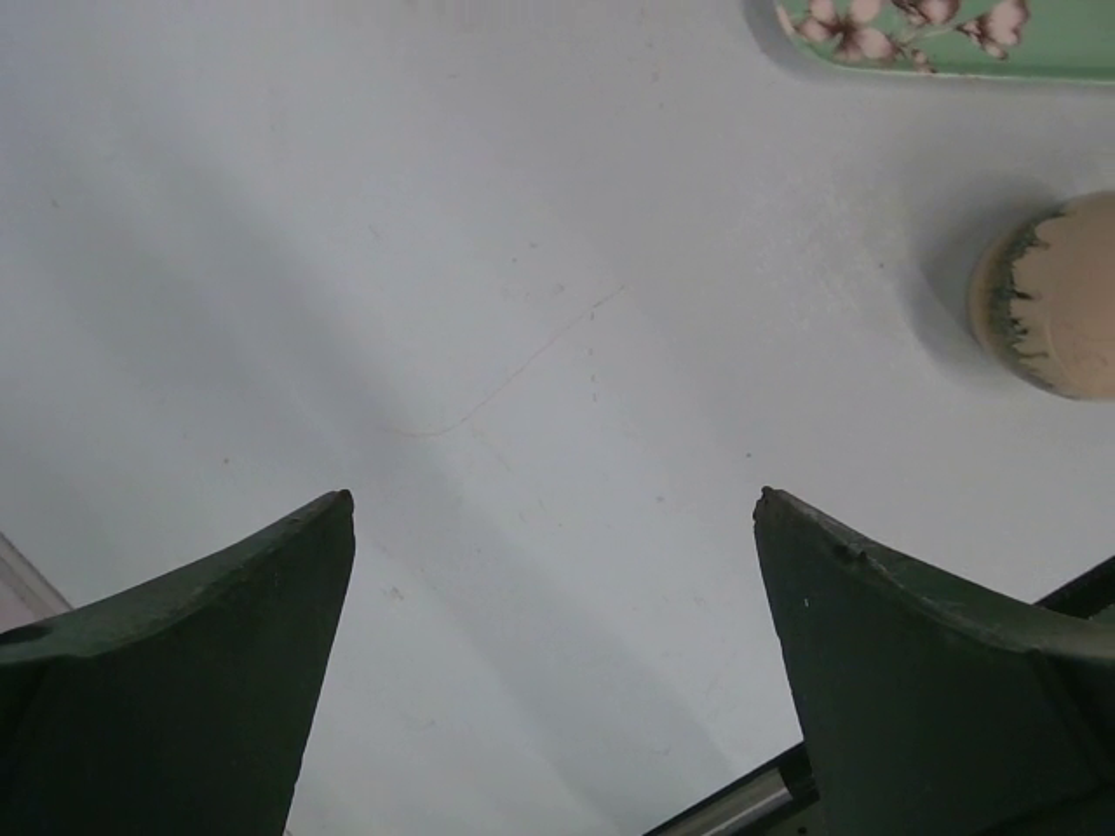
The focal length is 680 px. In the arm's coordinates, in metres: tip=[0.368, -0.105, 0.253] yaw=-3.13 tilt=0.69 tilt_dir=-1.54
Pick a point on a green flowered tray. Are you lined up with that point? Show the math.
Green flowered tray: at (1007, 39)
Where the gripper would land, going straight down: (568, 373)
Gap right in the image ≈ 0.226 m
Gap up in the image ≈ 0.171 m
Image right, in the arm's axes = (cos(yaw), sin(yaw)) = (cos(-3.13), sin(-3.13)) = (-1.000, -0.012)
Image up, in the arm's axes = (-sin(yaw), cos(yaw)) = (0.012, -1.000)
Move = gap right * image right + gap up * image up = 0.226 * (-1.000, -0.012) + 0.171 * (0.012, -1.000) = (-0.224, -0.174) m
Goal = tip + move = (0.368, -0.105) + (-0.224, -0.174) = (0.144, -0.279) m
Length of the move = sqrt((-0.224)^2 + (-0.174)^2) = 0.284 m
Lined up (within 0.02 m)? 0.284 >= 0.02, so no
